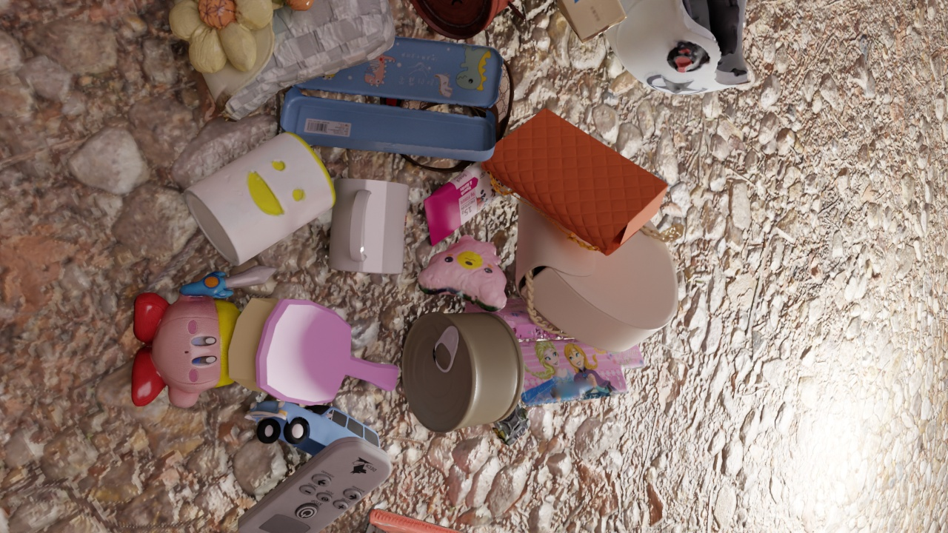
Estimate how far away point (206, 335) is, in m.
0.562
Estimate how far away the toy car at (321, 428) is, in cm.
68.0
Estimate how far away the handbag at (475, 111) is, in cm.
75.6
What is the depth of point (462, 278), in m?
0.748
